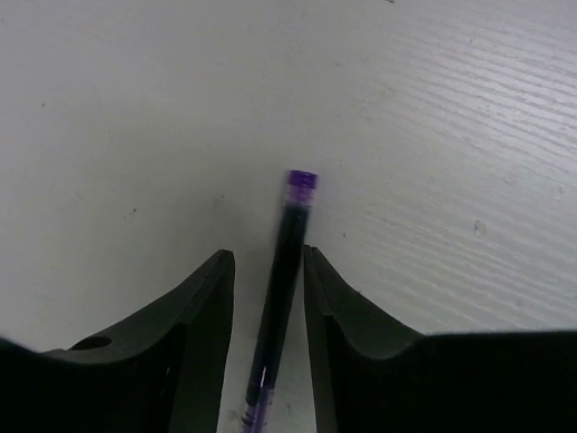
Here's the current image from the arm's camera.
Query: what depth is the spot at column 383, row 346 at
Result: Somewhere near 7.0 centimeters.
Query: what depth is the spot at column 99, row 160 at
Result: Somewhere near 16.2 centimeters.
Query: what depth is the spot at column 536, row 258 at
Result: Somewhere near 14.2 centimeters.
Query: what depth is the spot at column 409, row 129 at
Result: Somewhere near 14.3 centimeters.
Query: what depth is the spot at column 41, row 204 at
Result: Somewhere near 16.8 centimeters.
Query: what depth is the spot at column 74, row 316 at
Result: Somewhere near 17.2 centimeters.
